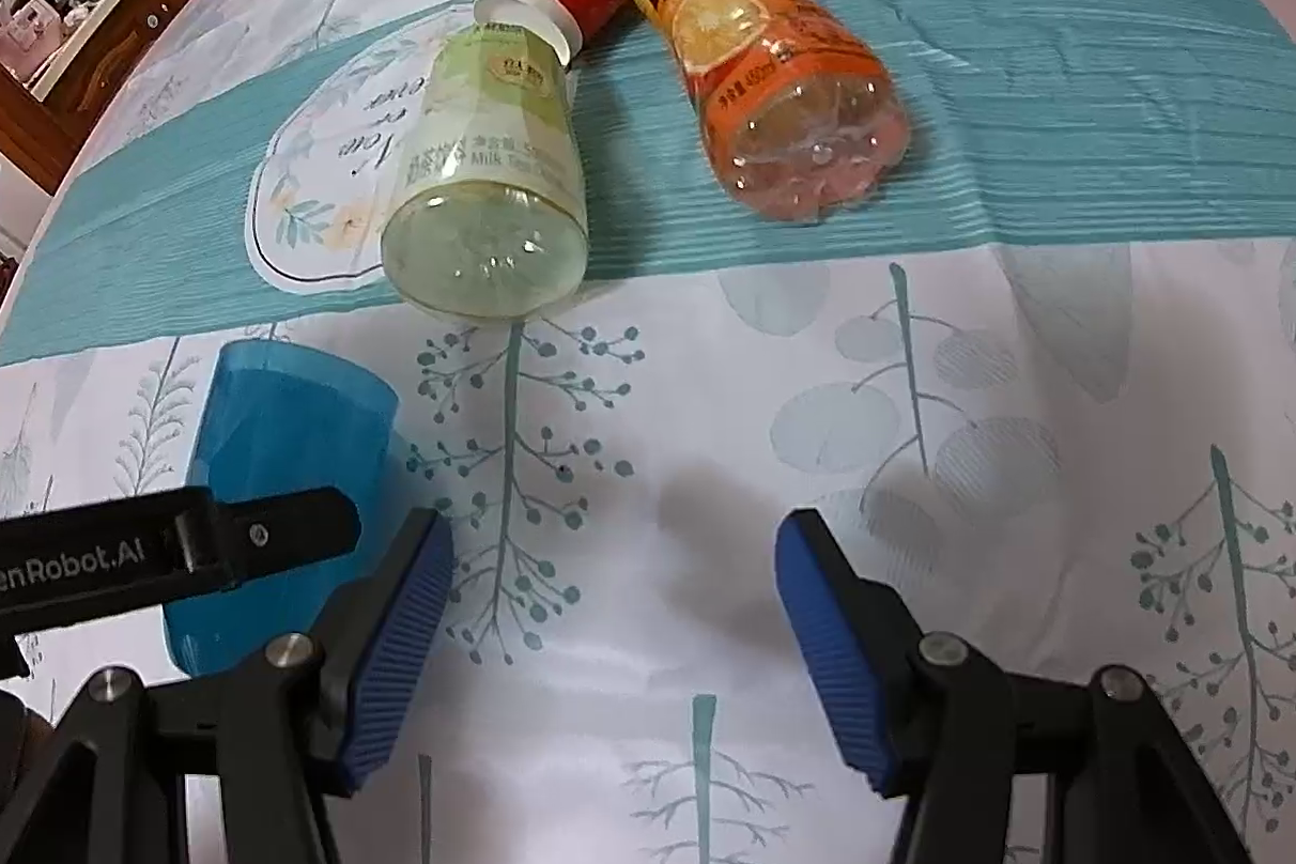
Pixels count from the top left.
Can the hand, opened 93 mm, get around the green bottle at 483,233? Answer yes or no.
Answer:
yes
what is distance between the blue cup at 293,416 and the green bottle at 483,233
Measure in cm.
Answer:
Roughly 7.7 cm in a straight line.
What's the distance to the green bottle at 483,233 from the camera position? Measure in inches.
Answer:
Its depth is about 7.5 in.
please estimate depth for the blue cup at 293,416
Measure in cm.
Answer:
That's 16.2 cm.
